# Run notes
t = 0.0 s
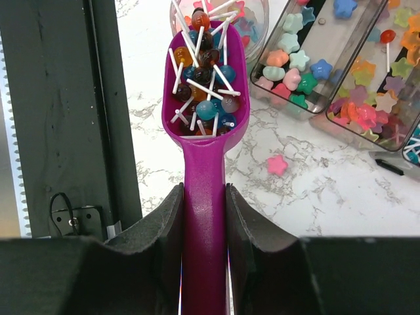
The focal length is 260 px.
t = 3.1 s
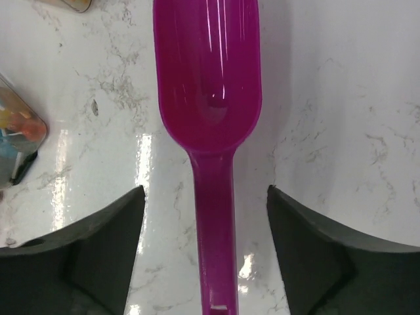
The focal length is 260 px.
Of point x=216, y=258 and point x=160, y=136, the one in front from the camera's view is point x=216, y=258.
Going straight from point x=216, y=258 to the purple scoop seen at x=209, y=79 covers four inches.
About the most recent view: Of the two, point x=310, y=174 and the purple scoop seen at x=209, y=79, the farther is point x=310, y=174.
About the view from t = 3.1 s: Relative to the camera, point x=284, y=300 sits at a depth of seven inches.
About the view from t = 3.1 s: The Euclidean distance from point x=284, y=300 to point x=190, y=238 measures three inches.
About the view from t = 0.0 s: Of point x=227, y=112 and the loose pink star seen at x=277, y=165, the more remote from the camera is the loose pink star seen at x=277, y=165.
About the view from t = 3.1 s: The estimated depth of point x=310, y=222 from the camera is four inches.
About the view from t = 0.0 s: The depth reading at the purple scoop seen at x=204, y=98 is seven inches.
